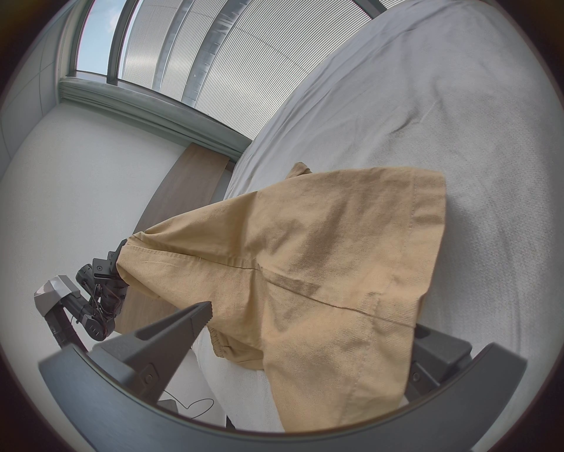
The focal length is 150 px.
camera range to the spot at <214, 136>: 110.3 centimetres
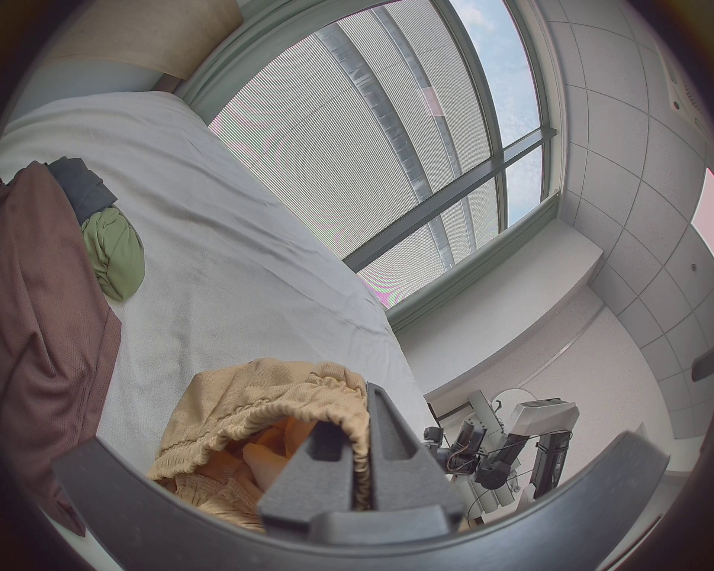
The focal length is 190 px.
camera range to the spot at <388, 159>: 113.8 centimetres
